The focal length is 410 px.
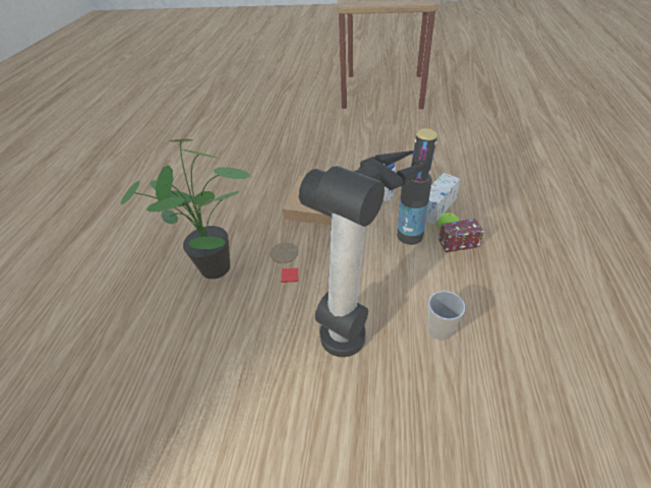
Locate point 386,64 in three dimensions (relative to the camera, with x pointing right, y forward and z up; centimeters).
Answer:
(35.9, 240.4, 106.5)

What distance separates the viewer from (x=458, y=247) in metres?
1.289

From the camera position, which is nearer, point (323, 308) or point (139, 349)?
point (323, 308)

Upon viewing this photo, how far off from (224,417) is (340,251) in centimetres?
49.2

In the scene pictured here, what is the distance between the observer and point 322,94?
2.171m

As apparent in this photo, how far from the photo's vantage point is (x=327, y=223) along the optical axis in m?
1.420

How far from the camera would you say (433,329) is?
41.47 inches

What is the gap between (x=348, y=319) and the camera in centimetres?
96.6

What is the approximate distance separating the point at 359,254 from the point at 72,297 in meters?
0.950

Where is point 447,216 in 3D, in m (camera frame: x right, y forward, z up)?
(0.399, 1.331, 0.092)

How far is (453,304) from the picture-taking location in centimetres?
105.8

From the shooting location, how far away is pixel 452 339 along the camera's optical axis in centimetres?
107.6

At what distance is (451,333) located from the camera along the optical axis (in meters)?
1.059

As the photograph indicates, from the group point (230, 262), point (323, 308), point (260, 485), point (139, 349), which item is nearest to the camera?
point (260, 485)

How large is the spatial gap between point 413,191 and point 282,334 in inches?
21.86

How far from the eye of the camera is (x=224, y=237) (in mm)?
1229

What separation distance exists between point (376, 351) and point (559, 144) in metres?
1.267

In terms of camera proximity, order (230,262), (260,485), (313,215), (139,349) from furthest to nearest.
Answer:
(313,215), (230,262), (139,349), (260,485)

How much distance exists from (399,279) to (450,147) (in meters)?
0.780

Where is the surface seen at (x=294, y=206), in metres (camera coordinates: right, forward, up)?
(-0.110, 1.431, 0.131)

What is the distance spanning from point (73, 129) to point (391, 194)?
1662mm

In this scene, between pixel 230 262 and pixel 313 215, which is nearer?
pixel 230 262

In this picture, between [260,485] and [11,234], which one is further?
[11,234]
